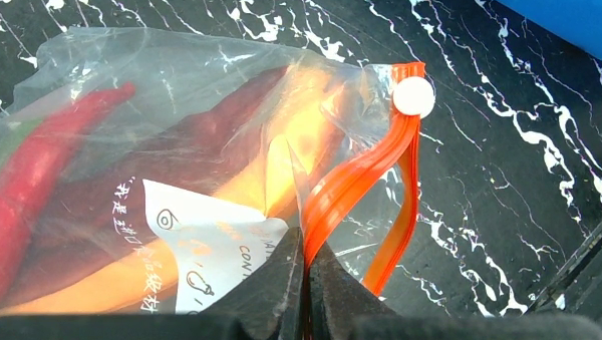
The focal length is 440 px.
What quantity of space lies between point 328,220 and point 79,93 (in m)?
0.243

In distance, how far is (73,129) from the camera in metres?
0.296

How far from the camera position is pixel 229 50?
1.093ft

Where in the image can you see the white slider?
(413,96)

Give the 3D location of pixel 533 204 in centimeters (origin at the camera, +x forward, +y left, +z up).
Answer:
(37.9, -20.7, -3.0)

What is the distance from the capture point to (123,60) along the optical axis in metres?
0.312

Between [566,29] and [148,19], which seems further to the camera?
[566,29]

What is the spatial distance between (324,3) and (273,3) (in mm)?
43

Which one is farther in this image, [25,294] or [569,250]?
[569,250]

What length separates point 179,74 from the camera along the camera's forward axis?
320 millimetres

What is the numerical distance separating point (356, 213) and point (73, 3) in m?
0.254

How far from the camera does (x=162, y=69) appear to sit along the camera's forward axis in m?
0.318

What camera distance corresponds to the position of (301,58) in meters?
0.347

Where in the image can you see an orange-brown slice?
[291,143]

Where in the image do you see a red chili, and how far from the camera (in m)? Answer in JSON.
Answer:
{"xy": [5, 204], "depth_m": 0.277}

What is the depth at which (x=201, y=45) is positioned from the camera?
32.8cm

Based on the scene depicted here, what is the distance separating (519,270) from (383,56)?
8.52 inches

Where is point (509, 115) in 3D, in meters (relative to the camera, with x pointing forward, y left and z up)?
(0.390, -0.190, 0.049)

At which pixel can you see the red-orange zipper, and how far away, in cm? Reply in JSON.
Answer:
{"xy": [351, 184], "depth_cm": 13.9}

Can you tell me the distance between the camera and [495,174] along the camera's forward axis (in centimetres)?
37.5
